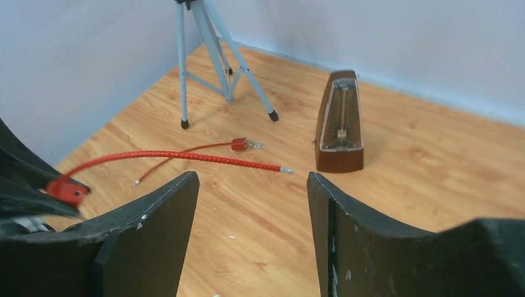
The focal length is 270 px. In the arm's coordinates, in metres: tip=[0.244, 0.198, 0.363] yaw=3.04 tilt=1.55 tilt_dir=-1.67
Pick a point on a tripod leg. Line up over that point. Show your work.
Tripod leg: pixel (213, 15)
Spot straight below the gripper: (294, 293)
Gap right in the image ≈ -0.099 m
Gap up in the image ≈ 0.418 m
Image right, in the arm's axes = (cos(yaw), sin(yaw)) = (cos(3.04), sin(3.04)) = (-0.995, 0.101)
Image up, in the arm's axes = (-sin(yaw), cos(yaw)) = (-0.101, -0.995)
Move = gap right × image right + gap up × image up = -0.099 × (-0.995, 0.101) + 0.418 × (-0.101, -0.995) = (0.056, -0.426) m
New position = tip + move = (0.244, 0.198) + (0.056, -0.426) = (0.300, -0.228) m
Length of the move = √(0.056² + (-0.426)²) = 0.430 m
Lined up before the move (within 0.02 m)? 0.430 ≥ 0.02, so no
